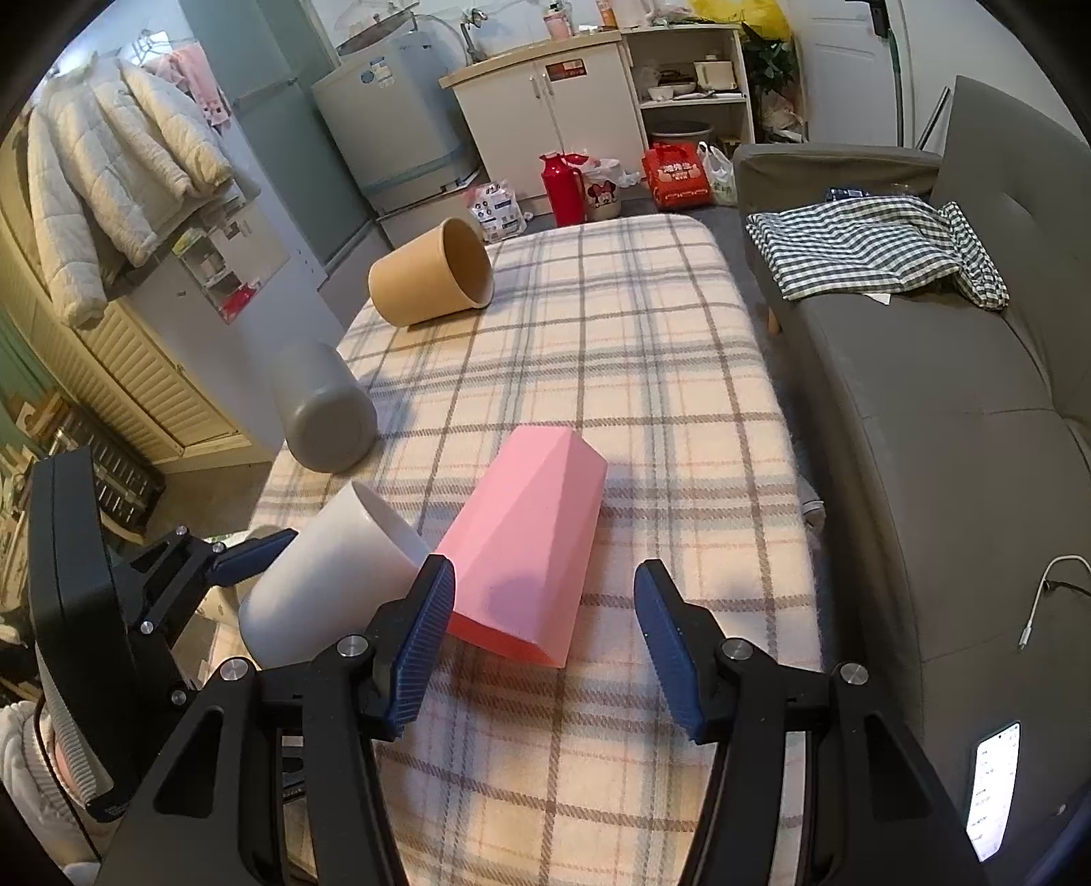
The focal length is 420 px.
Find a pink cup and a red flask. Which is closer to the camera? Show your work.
Pink cup: at (517, 546), depth ≈ 15.3 cm
Red flask: at (562, 182), depth ≈ 128.9 cm
Comparison: 15.3 < 128.9
Answer: pink cup
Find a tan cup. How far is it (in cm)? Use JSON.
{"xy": [441, 272], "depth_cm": 30.5}
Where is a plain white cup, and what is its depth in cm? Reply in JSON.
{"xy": [358, 558], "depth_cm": 15.9}
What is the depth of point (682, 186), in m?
1.33
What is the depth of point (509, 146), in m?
1.43
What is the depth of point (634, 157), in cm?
140.4
